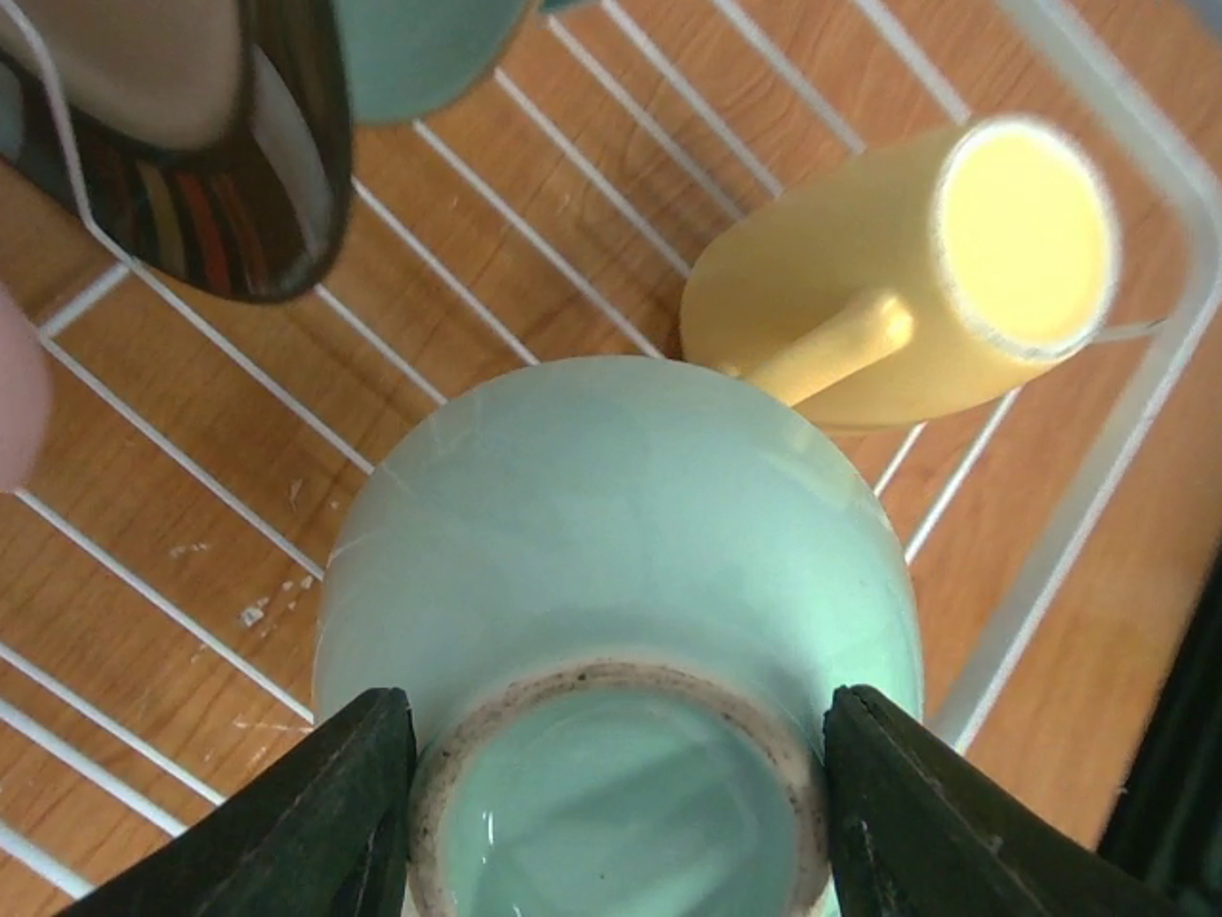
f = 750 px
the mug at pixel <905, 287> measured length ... 12 cm
